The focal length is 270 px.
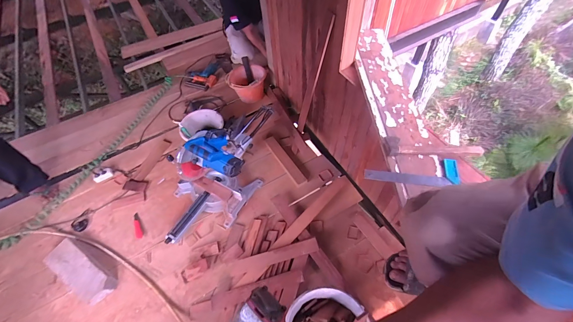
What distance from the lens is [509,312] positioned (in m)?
0.30

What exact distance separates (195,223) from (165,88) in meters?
1.16

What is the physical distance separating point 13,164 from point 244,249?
1.34 m

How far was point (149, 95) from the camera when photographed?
203.0cm

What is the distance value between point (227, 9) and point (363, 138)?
1417 millimetres

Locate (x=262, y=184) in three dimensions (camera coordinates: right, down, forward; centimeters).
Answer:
(-15.0, 15.2, 169.0)

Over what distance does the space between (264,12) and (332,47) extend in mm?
693

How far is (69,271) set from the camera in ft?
4.40

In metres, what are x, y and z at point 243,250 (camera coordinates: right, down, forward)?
(-0.233, 0.487, 1.440)

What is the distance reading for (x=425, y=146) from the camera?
3.100 feet

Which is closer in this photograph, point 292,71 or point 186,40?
point 292,71

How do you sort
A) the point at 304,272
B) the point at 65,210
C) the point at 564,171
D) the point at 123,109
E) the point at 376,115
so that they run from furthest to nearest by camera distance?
the point at 123,109
the point at 65,210
the point at 304,272
the point at 376,115
the point at 564,171

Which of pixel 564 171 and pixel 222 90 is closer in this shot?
pixel 564 171

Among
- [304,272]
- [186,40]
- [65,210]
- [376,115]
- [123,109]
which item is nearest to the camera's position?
[376,115]

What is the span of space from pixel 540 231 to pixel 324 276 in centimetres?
124.1

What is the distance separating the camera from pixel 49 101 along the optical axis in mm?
2188

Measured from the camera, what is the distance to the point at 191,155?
4.182 feet

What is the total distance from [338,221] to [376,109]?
71.9 centimetres

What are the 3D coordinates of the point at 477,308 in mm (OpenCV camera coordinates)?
(225, 173, 312)

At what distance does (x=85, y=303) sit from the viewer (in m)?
1.28

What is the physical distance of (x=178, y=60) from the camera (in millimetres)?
2300

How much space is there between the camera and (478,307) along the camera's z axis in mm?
311

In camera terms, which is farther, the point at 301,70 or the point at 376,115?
the point at 301,70
